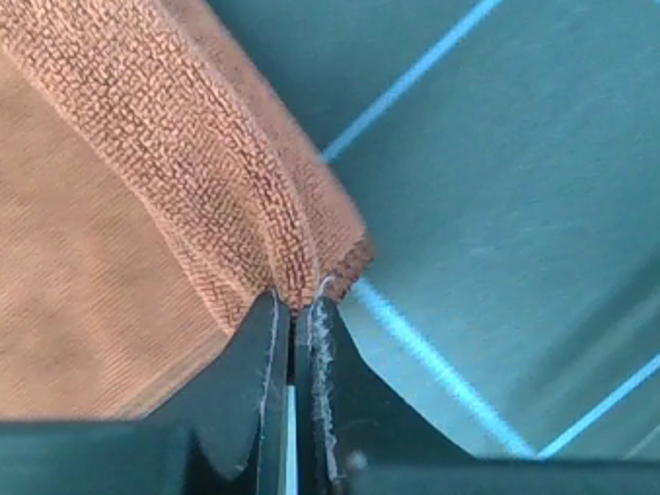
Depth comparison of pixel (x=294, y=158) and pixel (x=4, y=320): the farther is pixel (x=4, y=320).
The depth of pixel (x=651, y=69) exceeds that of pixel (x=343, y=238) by 3.5 cm.
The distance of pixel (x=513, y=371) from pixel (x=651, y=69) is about 8.7 cm.
